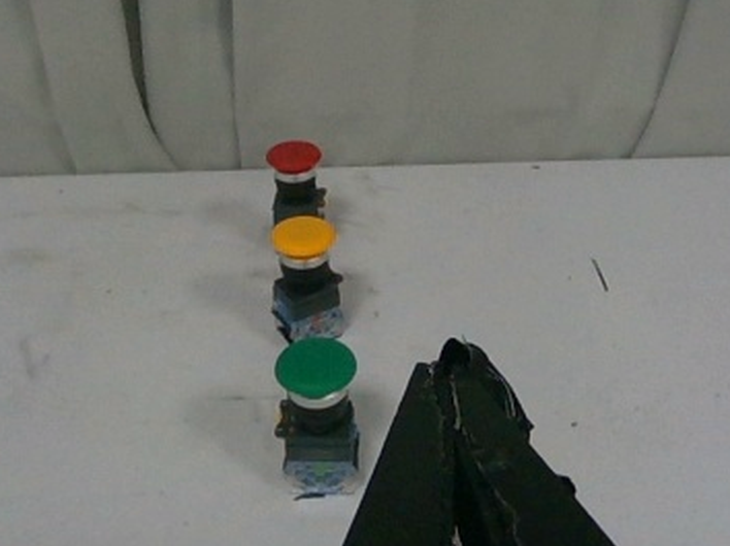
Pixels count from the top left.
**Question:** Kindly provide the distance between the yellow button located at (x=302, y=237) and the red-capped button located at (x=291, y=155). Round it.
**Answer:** They're about 10cm apart.

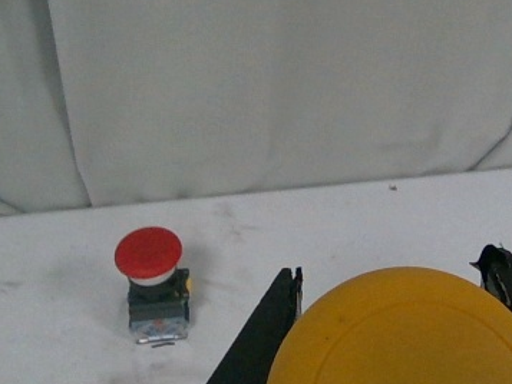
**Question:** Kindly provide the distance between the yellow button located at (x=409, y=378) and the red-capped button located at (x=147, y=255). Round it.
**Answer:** They're about 28cm apart.

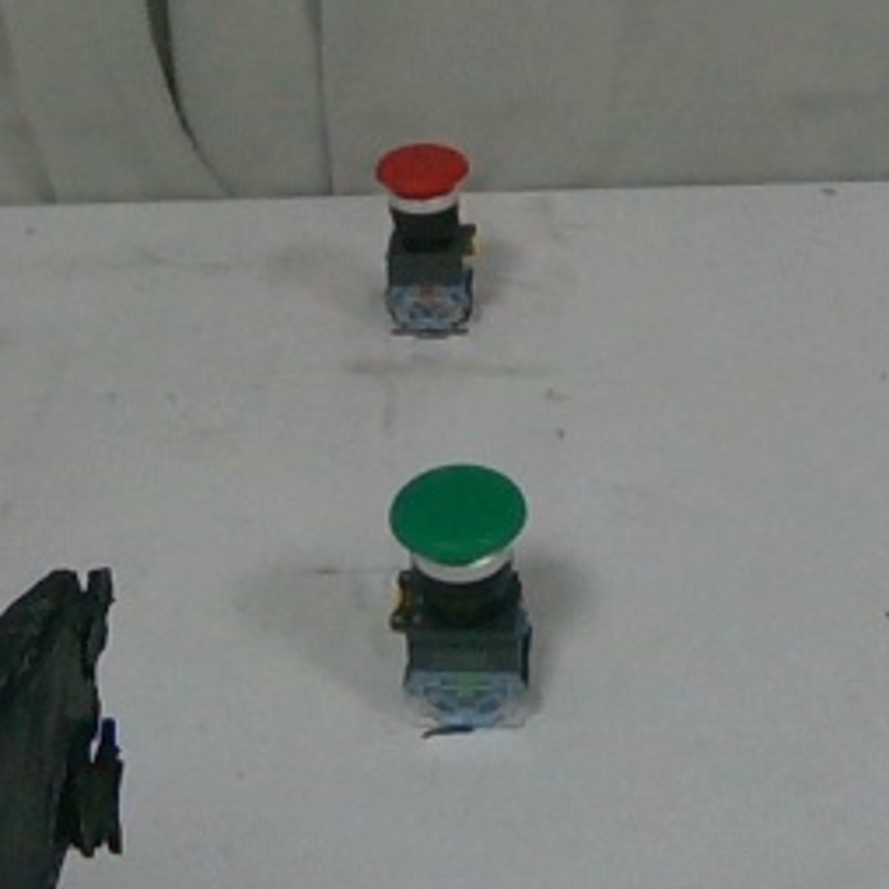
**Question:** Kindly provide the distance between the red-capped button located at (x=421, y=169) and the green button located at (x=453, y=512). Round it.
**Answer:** They're about 21cm apart.

